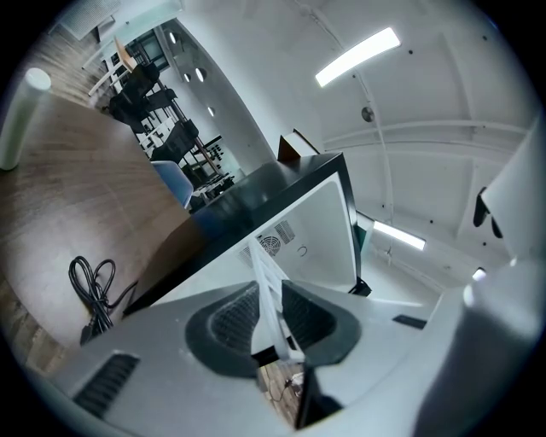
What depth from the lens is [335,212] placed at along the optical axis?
0.22 meters

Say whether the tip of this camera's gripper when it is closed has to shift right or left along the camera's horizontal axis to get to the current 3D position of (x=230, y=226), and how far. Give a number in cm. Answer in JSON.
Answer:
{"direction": "left", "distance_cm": 5.5}

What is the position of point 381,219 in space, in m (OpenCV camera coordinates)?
(2.525, 0.056, 2.433)

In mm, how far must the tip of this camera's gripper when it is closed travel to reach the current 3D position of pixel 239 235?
67

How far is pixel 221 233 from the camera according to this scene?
0.465 ft

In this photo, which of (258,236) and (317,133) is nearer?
(258,236)

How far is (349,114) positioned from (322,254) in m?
2.70

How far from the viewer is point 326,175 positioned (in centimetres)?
16.4

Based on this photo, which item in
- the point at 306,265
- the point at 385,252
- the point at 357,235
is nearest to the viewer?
the point at 357,235

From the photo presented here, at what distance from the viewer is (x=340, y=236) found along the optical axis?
0.842 ft

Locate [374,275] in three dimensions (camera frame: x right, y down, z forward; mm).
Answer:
(2523, 1432, 2528)

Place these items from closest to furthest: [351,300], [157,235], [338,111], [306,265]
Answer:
[351,300] < [157,235] < [306,265] < [338,111]

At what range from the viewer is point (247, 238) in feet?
0.50

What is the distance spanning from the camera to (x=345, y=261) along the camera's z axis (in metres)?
0.31

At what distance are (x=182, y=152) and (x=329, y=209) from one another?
232.5 cm

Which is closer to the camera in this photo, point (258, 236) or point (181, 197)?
point (258, 236)

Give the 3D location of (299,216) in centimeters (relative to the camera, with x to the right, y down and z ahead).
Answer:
(9.0, -0.3, 40.5)

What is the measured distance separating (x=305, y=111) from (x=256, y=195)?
3.15 metres

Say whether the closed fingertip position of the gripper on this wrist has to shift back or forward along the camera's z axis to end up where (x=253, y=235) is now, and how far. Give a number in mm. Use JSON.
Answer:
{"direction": "forward", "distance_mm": 45}

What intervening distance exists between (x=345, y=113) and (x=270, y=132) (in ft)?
4.91

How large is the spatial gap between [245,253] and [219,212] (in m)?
0.23

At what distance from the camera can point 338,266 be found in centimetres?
36.7

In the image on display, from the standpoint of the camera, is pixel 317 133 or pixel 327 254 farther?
pixel 317 133

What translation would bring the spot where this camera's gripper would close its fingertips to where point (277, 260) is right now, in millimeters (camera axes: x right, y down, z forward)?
(13, 104, 341)

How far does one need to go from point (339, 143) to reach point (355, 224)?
2.94 m

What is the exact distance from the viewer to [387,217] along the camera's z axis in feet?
7.36

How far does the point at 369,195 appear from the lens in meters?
2.48
